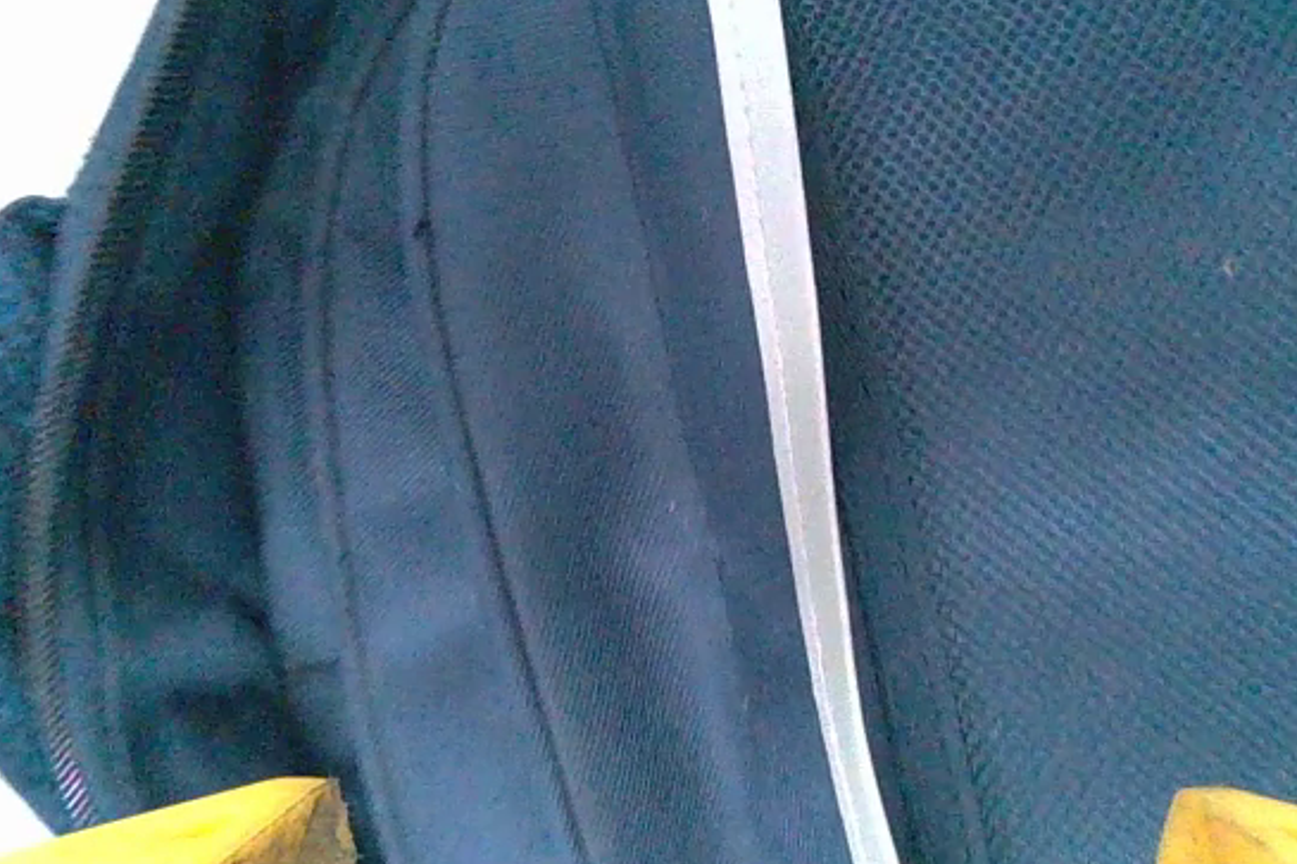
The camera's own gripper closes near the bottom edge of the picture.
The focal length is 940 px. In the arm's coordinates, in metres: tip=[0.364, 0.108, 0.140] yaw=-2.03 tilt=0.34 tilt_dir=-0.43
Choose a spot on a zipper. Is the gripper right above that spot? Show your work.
Zipper: pixel (96, 286)
Going straight down, the gripper lands at: (755, 703)
Gap right in the picture: about -0.092 m
Gap up in the picture: about 0.057 m
Picture right, in the arm's axes = (cos(yaw), sin(yaw)) = (cos(-2.03), sin(-2.03)) = (-0.443, -0.896)
Picture up, in the arm's axes = (-sin(yaw), cos(yaw)) = (0.896, -0.443)
Move = gap right * picture right + gap up * picture up = -0.092 * (-0.443, -0.896) + 0.057 * (0.896, -0.443) = (0.092, 0.057) m
New position = tip + move = (0.364, 0.108) + (0.092, 0.057) = (0.456, 0.165) m
Length of the move = sqrt(0.092^2 + 0.057^2) = 0.108 m
Lined up (within 0.02 m)? 0.108 >= 0.02, so no
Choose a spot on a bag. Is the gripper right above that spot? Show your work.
Bag: pixel (472, 334)
Going straight down, the gripper lands at: (755, 703)
Gap right in the picture: about -0.040 m
Gap up in the picture: about 0.051 m
Picture right, in the arm's axes = (cos(yaw), sin(yaw)) = (cos(-2.03), sin(-2.03)) = (-0.443, -0.896)
Picture up, in the arm's axes = (-sin(yaw), cos(yaw)) = (0.896, -0.443)
Move = gap right * picture right + gap up * picture up = -0.040 * (-0.443, -0.896) + 0.051 * (0.896, -0.443) = (0.063, 0.013) m
New position = tip + move = (0.364, 0.108) + (0.063, 0.013) = (0.427, 0.121) m
Length of the move = sqrt(0.063^2 + 0.013^2) = 0.064 m
Lined up (within 0.02 m)? 0.064 >= 0.02, so no
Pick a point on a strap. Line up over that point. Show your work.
Strap: pixel (774, 258)
Going straight down, the gripper lands at: (755, 703)
Gap right in the picture: about 0.002 m
Gap up in the picture: about 0.060 m
Picture right, in the arm's axes = (cos(yaw), sin(yaw)) = (cos(-2.03), sin(-2.03)) = (-0.443, -0.896)
Picture up, in the arm's axes = (-sin(yaw), cos(yaw)) = (0.896, -0.443)
Move = gap right * picture right + gap up * picture up = 0.002 * (-0.443, -0.896) + 0.060 * (0.896, -0.443) = (0.053, -0.028) m
New position = tip + move = (0.364, 0.108) + (0.053, -0.028) = (0.417, 0.080) m
Length of the move = sqrt(0.053^2 + (-0.028)^2) = 0.060 m
Already lined up (within 0.02 m)? 0.060 >= 0.02, so no
